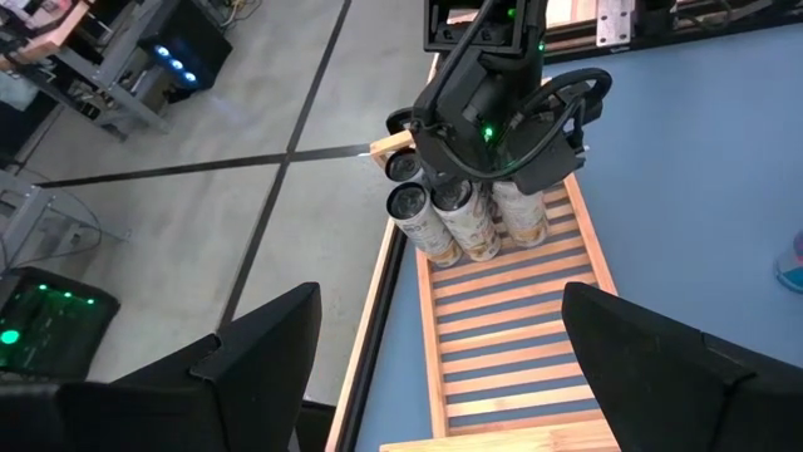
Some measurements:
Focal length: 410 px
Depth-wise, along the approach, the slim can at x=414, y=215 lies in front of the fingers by 38 cm.
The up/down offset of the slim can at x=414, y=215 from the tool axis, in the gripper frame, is 10 cm down.
